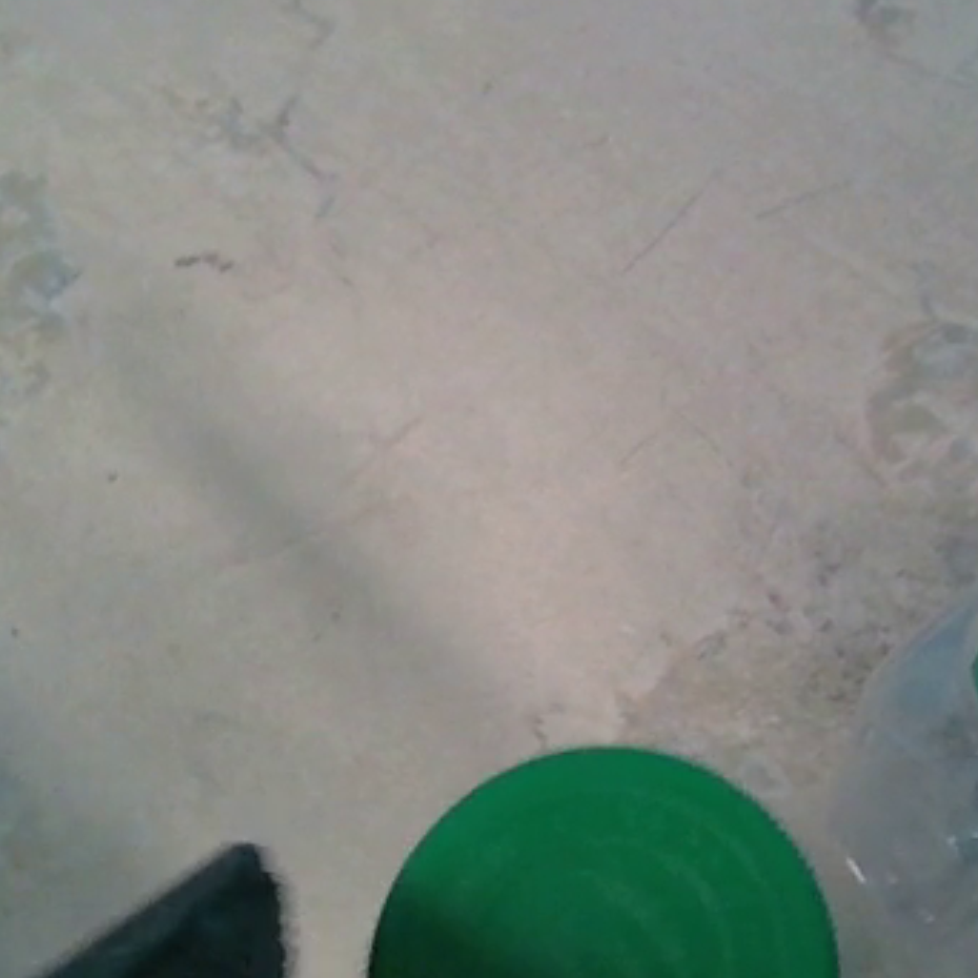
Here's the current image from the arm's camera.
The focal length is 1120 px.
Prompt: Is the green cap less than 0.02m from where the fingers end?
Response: Yep.

